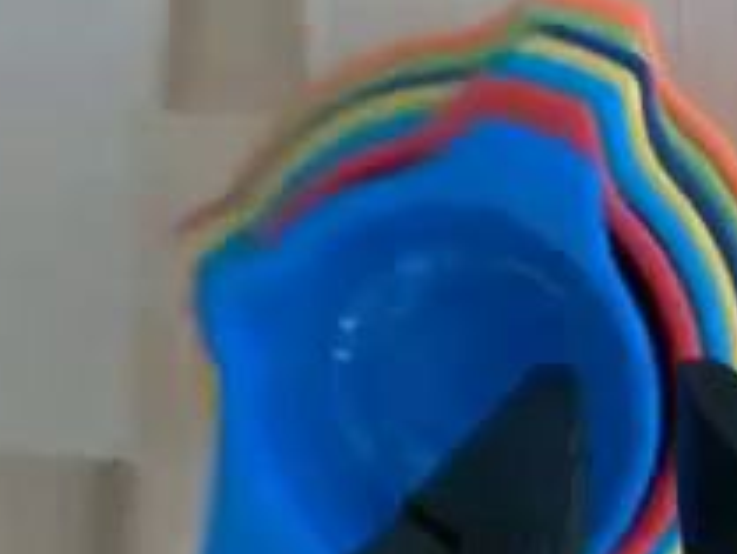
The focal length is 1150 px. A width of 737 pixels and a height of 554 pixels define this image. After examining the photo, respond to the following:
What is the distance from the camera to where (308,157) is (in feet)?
0.486

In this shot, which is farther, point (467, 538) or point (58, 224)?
point (58, 224)

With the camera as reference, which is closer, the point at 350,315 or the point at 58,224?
the point at 350,315

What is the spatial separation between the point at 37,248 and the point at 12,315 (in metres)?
0.015

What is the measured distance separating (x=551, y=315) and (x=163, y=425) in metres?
0.125

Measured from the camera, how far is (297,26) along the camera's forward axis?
0.219 m

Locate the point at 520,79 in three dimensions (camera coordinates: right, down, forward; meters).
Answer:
(0.018, -0.024, 0.134)

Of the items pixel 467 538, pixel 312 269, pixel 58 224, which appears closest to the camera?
pixel 467 538

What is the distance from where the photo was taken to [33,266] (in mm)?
246

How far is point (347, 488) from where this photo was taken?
14.6cm

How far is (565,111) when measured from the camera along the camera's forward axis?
0.130 metres

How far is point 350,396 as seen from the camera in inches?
5.75

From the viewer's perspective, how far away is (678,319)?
0.128 m

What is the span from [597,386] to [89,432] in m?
0.142

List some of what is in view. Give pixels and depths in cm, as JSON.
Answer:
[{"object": "blue cup", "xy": [421, 368], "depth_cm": 14.3}]

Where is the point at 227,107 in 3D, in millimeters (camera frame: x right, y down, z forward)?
(-26, -33, 226)

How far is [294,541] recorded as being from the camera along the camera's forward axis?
0.479ft
